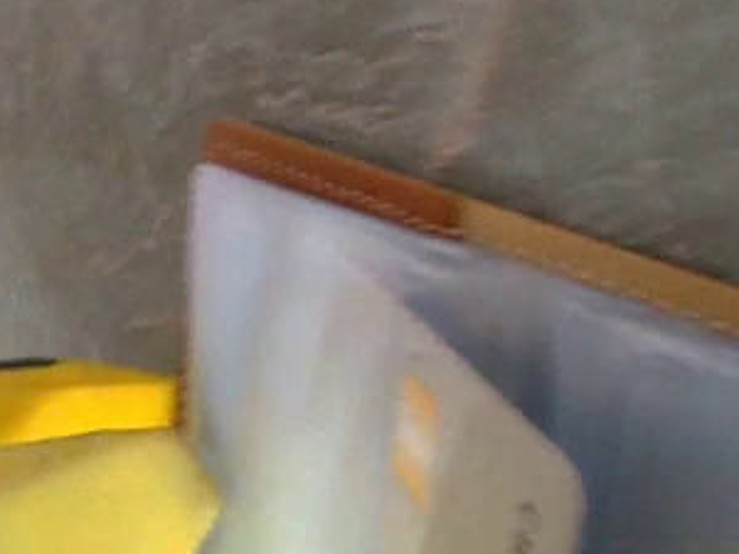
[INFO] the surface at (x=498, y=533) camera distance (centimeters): 8
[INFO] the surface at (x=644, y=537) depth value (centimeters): 8
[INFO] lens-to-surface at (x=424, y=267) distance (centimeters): 11
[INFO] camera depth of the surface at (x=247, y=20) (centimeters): 15
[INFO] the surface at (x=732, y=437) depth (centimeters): 8
